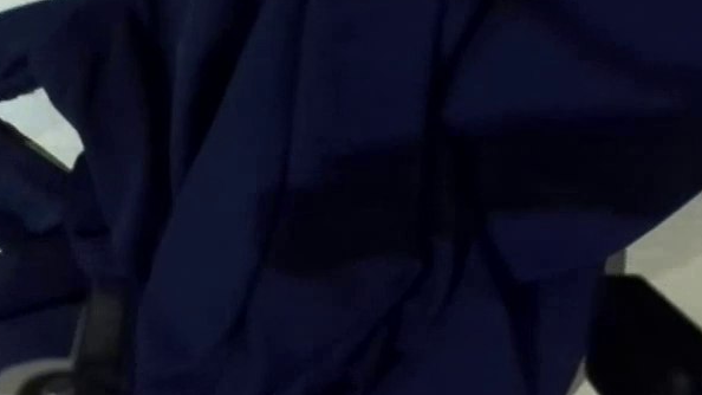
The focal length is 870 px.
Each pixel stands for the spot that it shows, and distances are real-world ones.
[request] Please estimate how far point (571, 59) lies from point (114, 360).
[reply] 123 millimetres
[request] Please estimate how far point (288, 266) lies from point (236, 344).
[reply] 23 millimetres
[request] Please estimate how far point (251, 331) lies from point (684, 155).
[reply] 107 millimetres
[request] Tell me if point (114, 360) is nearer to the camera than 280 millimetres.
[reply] yes
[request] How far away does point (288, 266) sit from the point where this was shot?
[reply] 203 millimetres
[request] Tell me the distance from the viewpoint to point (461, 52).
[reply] 198 millimetres
